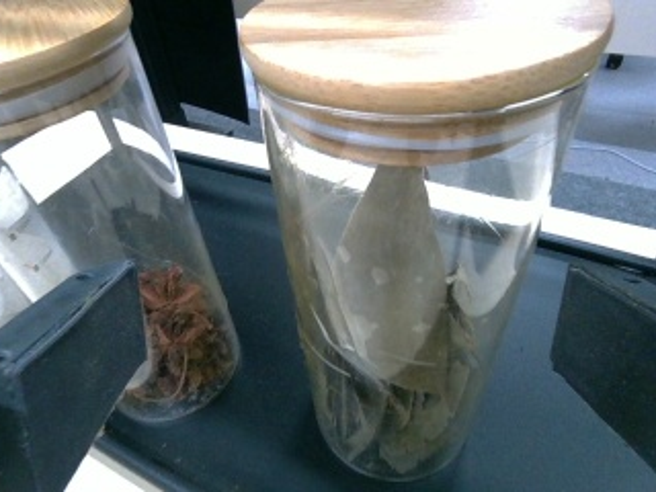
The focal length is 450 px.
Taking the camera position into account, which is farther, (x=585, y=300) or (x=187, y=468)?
(x=187, y=468)

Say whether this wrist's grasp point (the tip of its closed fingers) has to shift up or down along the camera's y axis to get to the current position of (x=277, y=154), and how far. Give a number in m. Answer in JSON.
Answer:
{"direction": "up", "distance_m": 0.027}

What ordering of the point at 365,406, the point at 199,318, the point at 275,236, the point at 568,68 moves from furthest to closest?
the point at 275,236, the point at 199,318, the point at 365,406, the point at 568,68

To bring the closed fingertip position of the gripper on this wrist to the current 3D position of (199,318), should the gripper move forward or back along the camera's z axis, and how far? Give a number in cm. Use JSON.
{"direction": "forward", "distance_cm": 6.1}

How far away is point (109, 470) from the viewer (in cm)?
18.7

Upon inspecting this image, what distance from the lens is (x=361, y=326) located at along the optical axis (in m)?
0.110

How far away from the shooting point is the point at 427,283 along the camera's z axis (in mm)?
98

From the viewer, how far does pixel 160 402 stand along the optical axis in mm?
182

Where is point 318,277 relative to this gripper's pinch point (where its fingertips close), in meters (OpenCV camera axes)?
(-0.005, -0.001, -0.006)

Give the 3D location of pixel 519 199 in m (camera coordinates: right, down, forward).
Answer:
(0.038, -0.009, 0.090)

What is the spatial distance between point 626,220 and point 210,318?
1399 millimetres

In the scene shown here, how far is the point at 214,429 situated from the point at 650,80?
225.2 centimetres

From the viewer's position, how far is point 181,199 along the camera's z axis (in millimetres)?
150

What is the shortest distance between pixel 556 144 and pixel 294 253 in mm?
60

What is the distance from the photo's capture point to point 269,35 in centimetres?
8.2

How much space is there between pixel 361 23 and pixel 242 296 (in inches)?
7.24

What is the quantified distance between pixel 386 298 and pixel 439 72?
0.051 m

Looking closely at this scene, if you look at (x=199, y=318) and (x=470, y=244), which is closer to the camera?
(x=470, y=244)

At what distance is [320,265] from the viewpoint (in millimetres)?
103

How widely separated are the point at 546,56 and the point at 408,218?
34 millimetres

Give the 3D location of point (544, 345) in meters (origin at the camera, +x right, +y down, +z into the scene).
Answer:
(0.102, 0.047, 0.214)

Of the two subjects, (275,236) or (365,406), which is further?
(275,236)

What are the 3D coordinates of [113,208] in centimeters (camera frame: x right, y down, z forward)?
(-6.1, -1.1, 12.3)

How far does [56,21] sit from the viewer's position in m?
0.105

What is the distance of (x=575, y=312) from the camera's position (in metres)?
0.088

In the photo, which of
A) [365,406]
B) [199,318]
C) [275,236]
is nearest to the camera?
[365,406]

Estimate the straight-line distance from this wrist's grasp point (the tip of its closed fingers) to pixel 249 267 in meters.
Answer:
0.156
